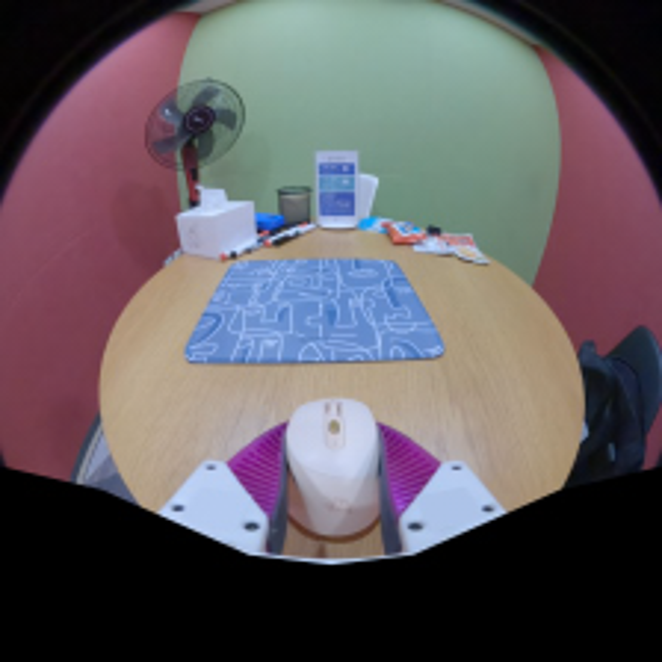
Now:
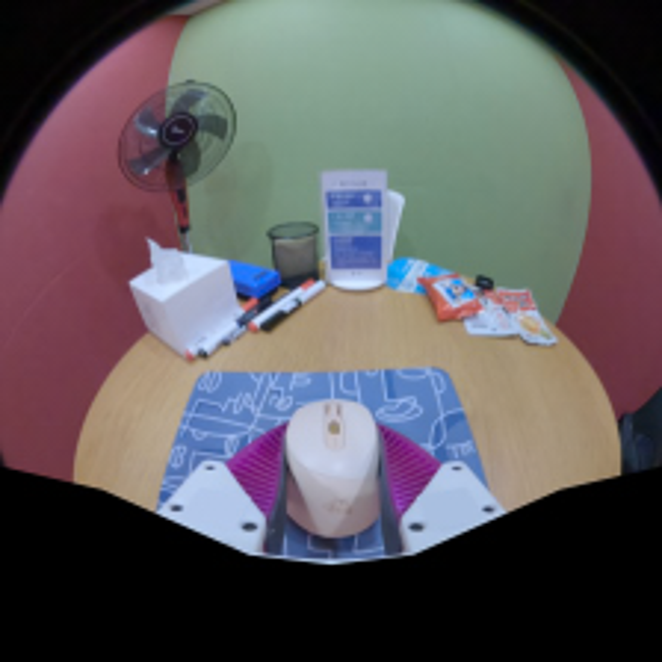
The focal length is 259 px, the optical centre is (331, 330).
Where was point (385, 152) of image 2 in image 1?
[366, 144]
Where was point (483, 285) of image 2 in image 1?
[432, 230]
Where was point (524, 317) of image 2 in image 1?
[463, 248]
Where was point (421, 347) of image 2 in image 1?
[379, 253]
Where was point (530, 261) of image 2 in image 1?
[497, 239]
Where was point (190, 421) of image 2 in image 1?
[227, 282]
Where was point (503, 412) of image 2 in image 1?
[437, 283]
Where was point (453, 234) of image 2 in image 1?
[425, 214]
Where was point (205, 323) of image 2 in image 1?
[235, 239]
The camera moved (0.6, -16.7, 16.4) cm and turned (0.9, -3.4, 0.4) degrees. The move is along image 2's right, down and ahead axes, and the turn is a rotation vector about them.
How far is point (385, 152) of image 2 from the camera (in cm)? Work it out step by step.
In image 1: (366, 144)
Lens distortion: too large to triangulate
Depth: about 89.3 cm
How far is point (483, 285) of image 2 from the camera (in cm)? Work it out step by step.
In image 1: (432, 230)
Lens distortion: too large to triangulate
Depth: about 43.7 cm
